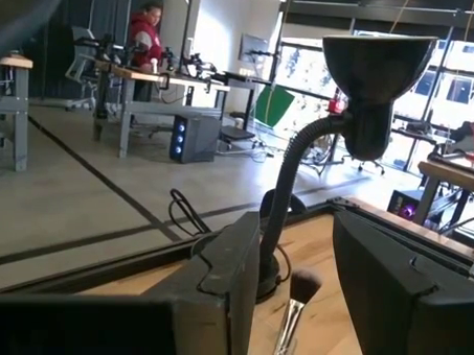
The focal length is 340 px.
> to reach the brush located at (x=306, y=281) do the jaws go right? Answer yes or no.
yes
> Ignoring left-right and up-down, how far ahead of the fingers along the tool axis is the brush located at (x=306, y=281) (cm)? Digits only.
13.0
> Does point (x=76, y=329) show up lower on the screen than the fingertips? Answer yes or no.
yes
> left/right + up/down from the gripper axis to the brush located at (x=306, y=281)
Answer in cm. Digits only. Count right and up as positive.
(2.0, -12.3)
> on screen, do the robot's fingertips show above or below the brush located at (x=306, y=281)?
above
